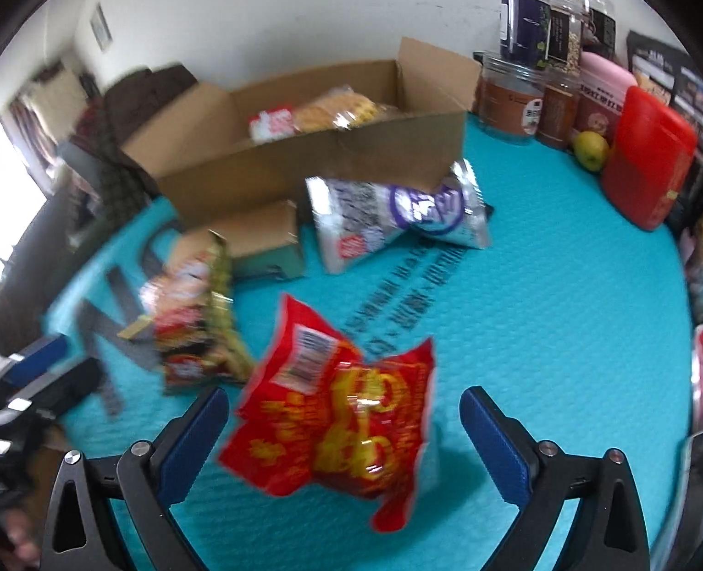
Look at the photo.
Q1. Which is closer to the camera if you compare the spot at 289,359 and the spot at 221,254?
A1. The spot at 289,359, by the look of it.

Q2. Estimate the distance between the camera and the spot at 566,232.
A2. The depth is 7.7 inches.

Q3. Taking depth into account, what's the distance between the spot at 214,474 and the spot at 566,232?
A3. About 12.7 inches.

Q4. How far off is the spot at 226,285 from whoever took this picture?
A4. Maybe 6.2 inches.

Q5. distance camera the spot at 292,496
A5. Looks like 4.5 inches.

